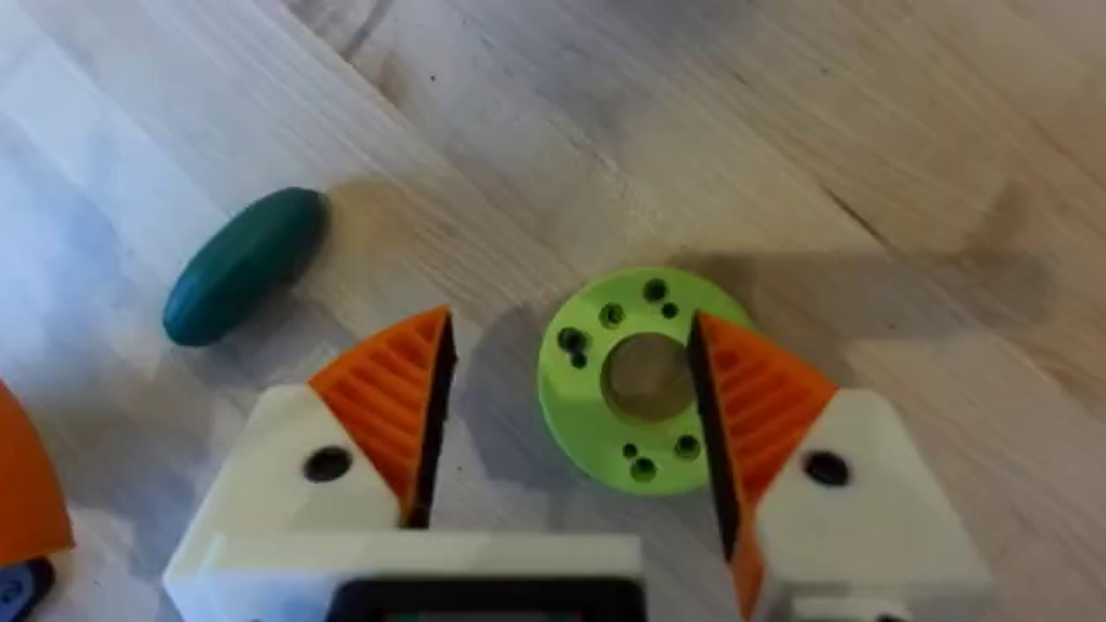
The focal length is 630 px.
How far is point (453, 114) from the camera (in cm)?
27.5
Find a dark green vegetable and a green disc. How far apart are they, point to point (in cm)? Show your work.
Dark green vegetable: pixel (251, 260), depth ≈ 26.4 cm
Green disc: pixel (635, 451), depth ≈ 24.6 cm
Gap across the image ≈ 17.5 cm
Depth gap = 26.4 - 24.6 = 1.8 cm
Total distance = √(gap across the image² + depth gap²) = √(17.5² + 1.8²) = 17.6 cm
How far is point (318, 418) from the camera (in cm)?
16.3
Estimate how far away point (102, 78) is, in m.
0.308
